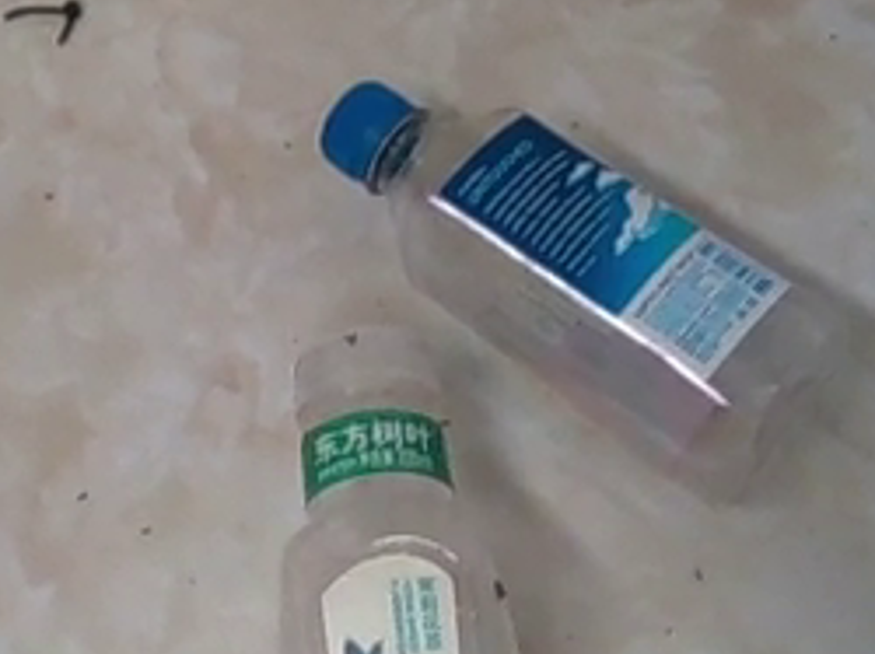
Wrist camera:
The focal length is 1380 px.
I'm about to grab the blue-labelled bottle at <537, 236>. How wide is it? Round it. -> 6 centimeters
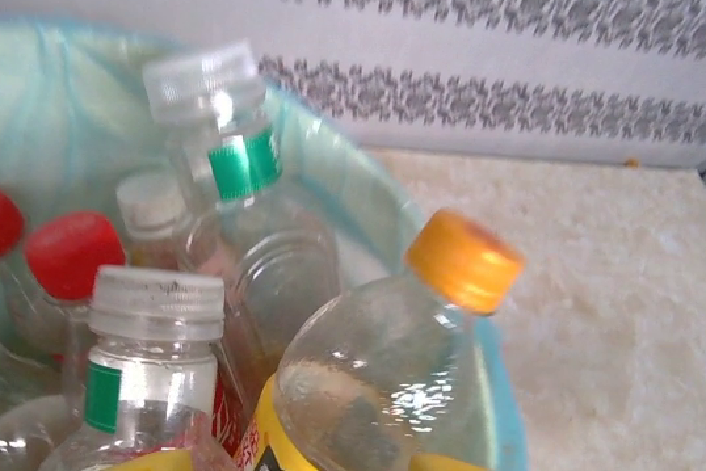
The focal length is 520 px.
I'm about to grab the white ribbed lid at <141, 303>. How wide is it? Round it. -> 2 centimeters
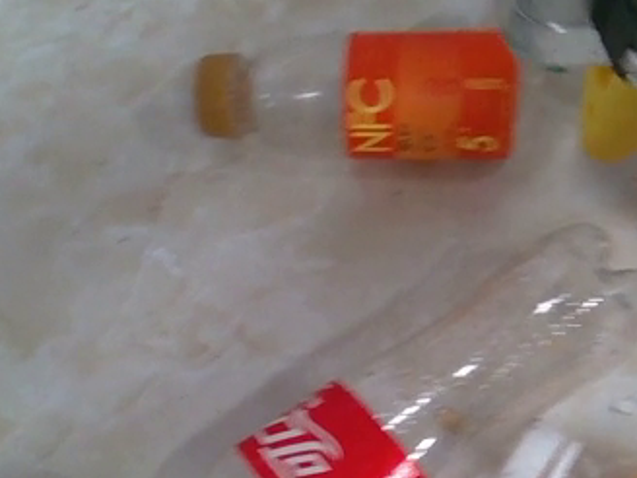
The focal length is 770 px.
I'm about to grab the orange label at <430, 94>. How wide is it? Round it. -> 7 centimeters
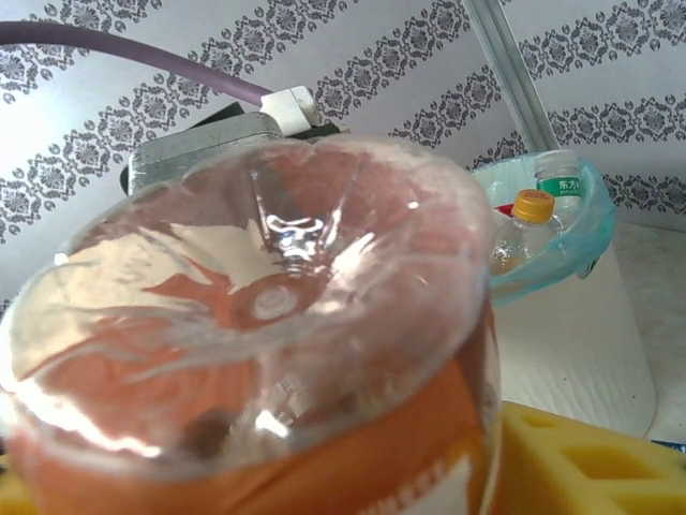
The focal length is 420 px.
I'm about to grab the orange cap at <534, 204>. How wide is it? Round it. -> 3 centimeters
